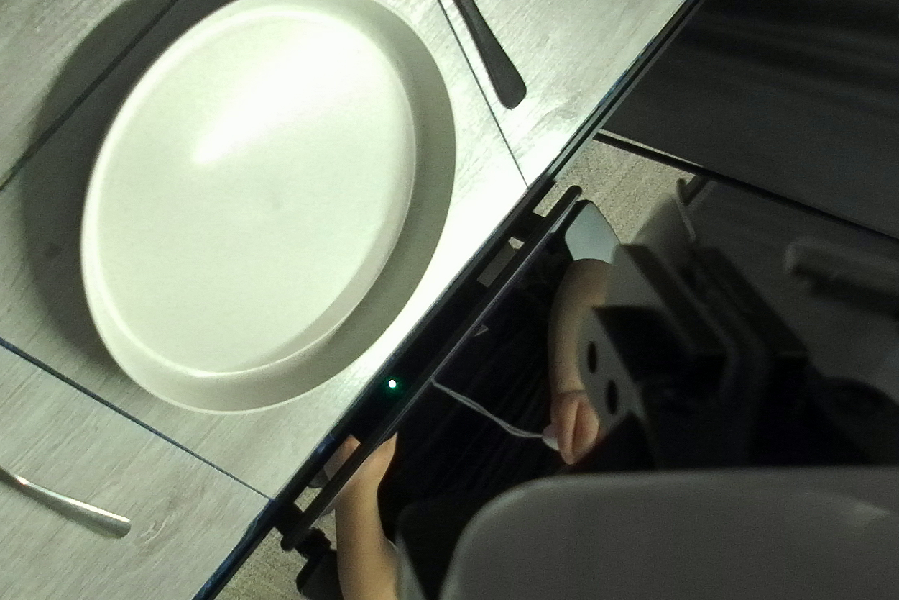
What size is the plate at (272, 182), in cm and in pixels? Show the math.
Actual span ≈ 24.9 cm
Edge pixels: (133, 378), (402, 18)
Span in pixels = sqrt((402 - 133)^2 + (378 - 18)^2) = 449 px
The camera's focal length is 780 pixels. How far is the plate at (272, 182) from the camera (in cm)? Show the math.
Distance from the camera = focal length * actual span / span in pixels = 780 * 24.9 / 449 = 43.3 cm
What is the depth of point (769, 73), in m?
1.277
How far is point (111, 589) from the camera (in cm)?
50.7
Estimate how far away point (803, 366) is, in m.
0.119
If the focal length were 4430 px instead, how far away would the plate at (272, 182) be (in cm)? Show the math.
Distance from the camera = focal length * actual span / span in pixels = 4430 * 24.9 / 449 = 245.7 cm
